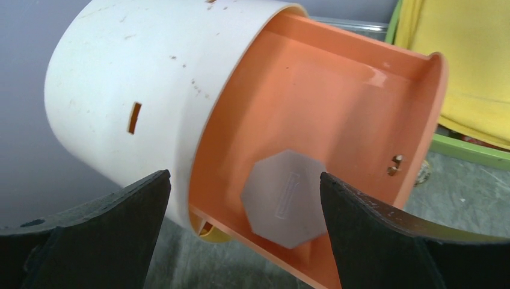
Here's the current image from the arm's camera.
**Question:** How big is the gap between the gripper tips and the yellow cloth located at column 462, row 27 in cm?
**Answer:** 34.7 centimeters.

